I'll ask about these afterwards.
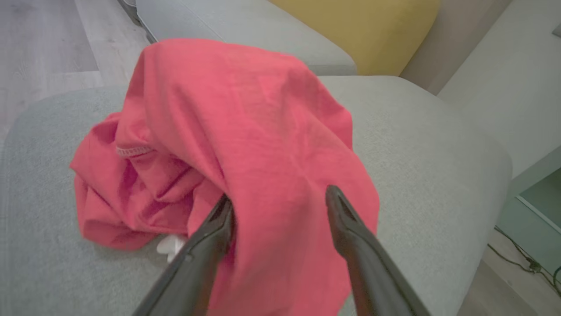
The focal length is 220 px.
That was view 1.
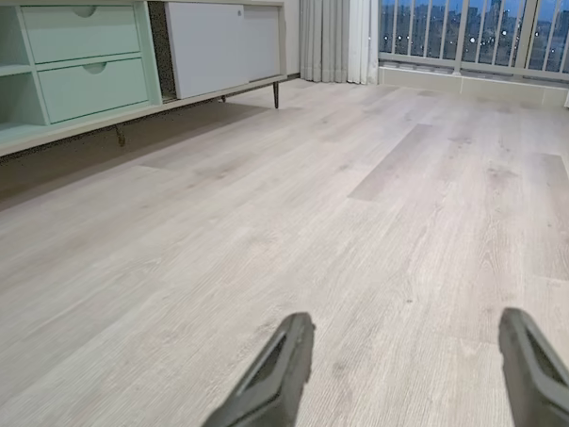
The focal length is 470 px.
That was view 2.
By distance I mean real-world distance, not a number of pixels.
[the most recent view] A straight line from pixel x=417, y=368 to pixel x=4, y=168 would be 162.0 cm long.
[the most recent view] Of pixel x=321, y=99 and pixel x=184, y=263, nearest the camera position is pixel x=184, y=263.
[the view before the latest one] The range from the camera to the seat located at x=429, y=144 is 48.5 cm.
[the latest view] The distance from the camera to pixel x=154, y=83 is 186.6 cm.
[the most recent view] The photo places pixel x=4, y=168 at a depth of 184.9 cm.
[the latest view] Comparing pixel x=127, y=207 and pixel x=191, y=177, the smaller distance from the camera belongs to pixel x=127, y=207.
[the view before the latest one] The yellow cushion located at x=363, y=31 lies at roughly 89.3 cm from the camera.
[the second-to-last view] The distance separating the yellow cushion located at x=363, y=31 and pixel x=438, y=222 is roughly 85.7 cm.
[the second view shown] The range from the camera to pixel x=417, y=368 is 77.5 cm.
